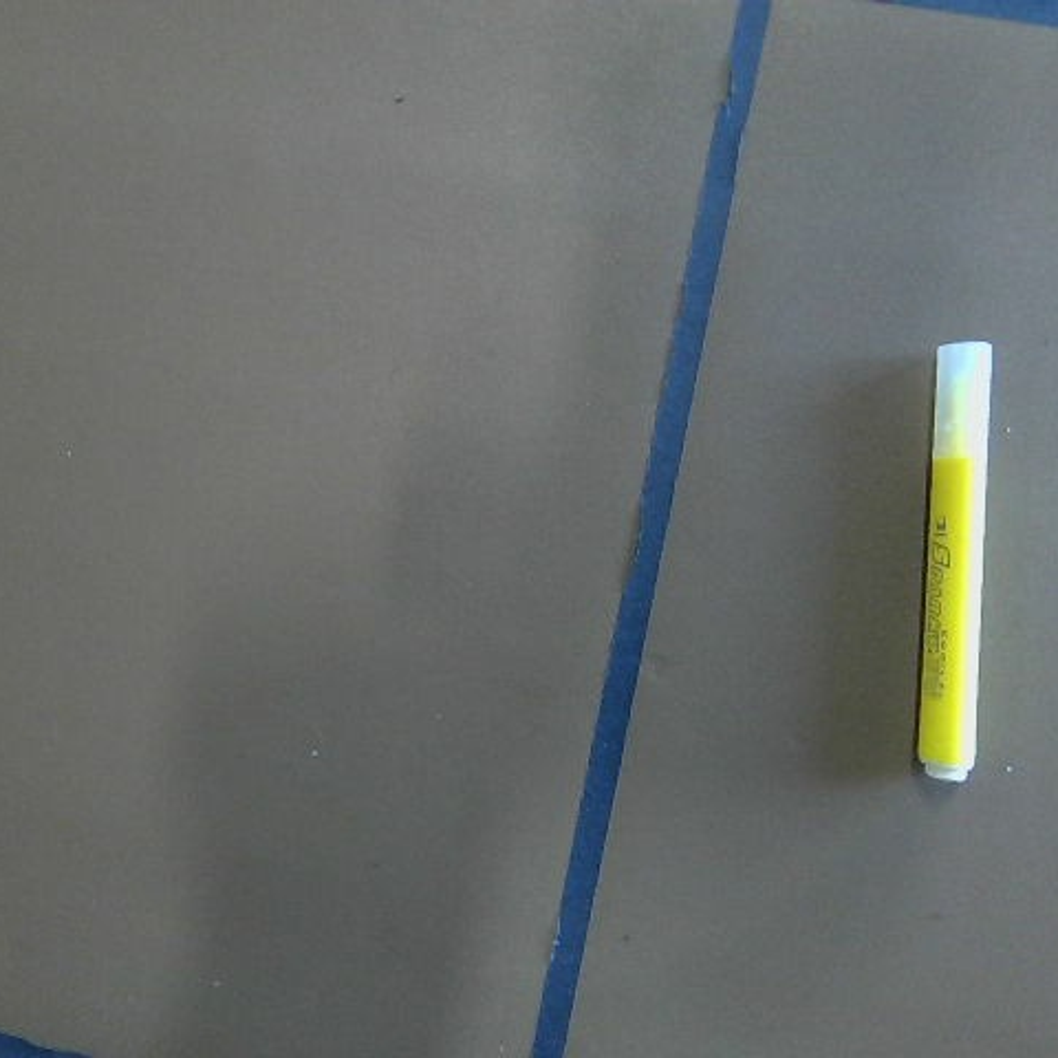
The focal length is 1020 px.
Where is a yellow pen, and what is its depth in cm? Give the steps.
Pixel: (962, 364)
Edges: (945, 778), (963, 342)
Apparent span = √((963 - 945)² + (778 - 342)²) = 436 px
True span ≈ 13.4 cm
Distance = focal length · true span / apparent span = 1020 · 13.4 / 436 = 31.3 cm
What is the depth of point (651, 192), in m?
0.336
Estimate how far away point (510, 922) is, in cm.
33.1
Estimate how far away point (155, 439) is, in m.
0.348
